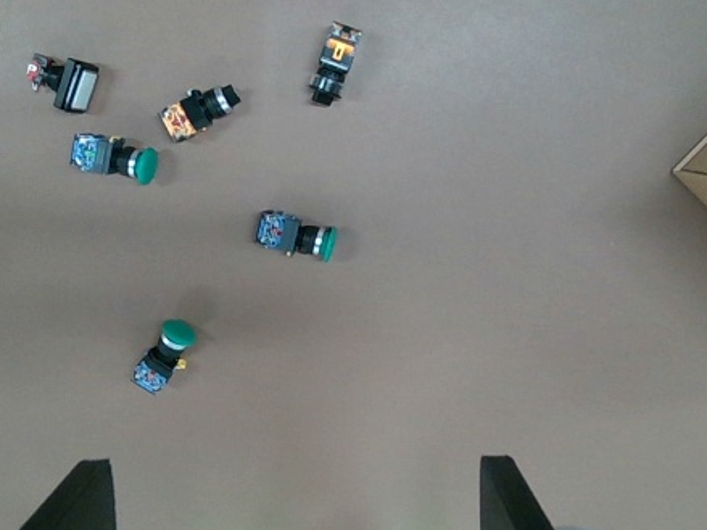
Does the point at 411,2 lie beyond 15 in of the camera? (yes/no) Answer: Yes.
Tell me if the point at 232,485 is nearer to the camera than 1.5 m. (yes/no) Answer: Yes.
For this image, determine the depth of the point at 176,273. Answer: Depth: 662 mm.
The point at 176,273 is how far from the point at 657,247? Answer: Best guess: 508 mm.
